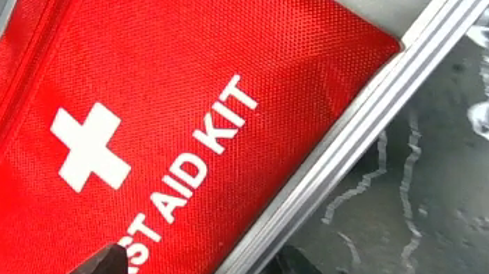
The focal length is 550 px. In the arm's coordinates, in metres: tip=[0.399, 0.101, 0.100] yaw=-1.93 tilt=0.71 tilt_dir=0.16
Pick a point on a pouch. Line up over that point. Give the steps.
Pouch: pixel (153, 130)
Going straight down, the gripper lands at: (252, 202)
Gap right in the image ≈ -0.037 m
Gap up in the image ≈ 0.025 m
Image right, in the arm's axes = (cos(yaw), sin(yaw)) = (cos(-1.93), sin(-1.93)) = (-0.352, -0.936)
Image up, in the arm's axes = (-sin(yaw), cos(yaw)) = (0.936, -0.352)
Move = gap right * image right + gap up * image up = -0.037 * (-0.352, -0.936) + 0.025 * (0.936, -0.352) = (0.036, 0.026) m
Goal = tip + move = (0.399, 0.101) + (0.036, 0.026) = (0.435, 0.127) m
Distance to move = sqrt(0.036^2 + 0.026^2) = 0.044 m
Lined up before the move (within 0.02 m)? 0.044 >= 0.02, so no
